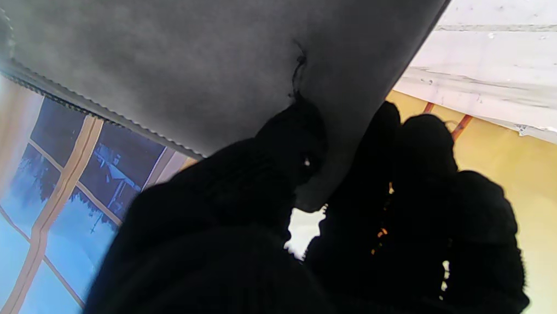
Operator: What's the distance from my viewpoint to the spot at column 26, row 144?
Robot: Approximately 95.0 centimetres
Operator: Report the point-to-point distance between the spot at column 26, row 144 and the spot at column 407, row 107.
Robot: Approximately 107.3 centimetres
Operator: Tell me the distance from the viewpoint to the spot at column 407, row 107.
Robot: Approximately 51.4 centimetres
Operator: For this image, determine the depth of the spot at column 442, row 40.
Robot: Approximately 28.6 centimetres
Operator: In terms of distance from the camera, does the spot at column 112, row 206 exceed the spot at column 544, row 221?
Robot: Yep
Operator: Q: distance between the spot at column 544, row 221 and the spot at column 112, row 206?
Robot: Approximately 82.3 centimetres
